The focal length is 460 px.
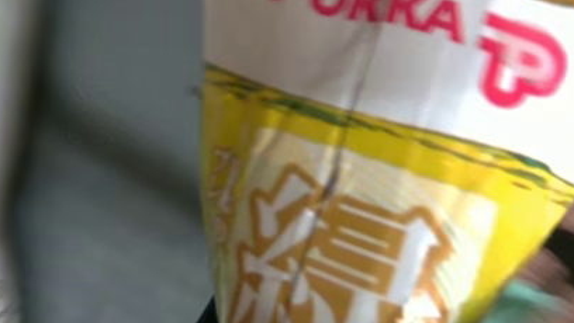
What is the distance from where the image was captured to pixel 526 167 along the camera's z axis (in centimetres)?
6.2

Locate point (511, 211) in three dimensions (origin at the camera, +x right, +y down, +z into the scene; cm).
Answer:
(3.1, 0.7, 6.3)

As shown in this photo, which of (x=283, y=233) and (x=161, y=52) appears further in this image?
(x=161, y=52)

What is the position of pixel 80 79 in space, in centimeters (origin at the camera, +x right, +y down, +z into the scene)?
(-8.3, -3.3, 18.4)

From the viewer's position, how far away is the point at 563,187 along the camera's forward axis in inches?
2.48

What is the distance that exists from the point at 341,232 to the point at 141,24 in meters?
0.144

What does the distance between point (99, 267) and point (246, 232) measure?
0.571 ft

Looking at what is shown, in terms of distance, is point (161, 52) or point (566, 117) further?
point (161, 52)

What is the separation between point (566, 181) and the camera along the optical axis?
0.063m

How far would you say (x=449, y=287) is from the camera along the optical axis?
2.45 inches

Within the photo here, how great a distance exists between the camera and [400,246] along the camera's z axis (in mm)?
62

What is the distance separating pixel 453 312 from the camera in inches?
2.45

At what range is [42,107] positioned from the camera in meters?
0.188

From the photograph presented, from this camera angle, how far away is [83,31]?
0.177 metres

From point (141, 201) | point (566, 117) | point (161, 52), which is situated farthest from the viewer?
point (141, 201)

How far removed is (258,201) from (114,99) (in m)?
0.141

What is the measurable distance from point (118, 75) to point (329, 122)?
0.144 meters

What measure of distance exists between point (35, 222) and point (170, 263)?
6.2 centimetres

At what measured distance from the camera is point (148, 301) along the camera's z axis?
0.723 ft

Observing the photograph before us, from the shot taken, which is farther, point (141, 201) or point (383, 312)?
point (141, 201)

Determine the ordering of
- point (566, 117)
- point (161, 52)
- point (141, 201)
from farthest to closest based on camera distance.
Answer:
point (141, 201) → point (161, 52) → point (566, 117)

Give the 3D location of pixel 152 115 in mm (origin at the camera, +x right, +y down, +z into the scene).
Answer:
(-55, -19, 188)

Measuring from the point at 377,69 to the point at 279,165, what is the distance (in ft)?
0.062
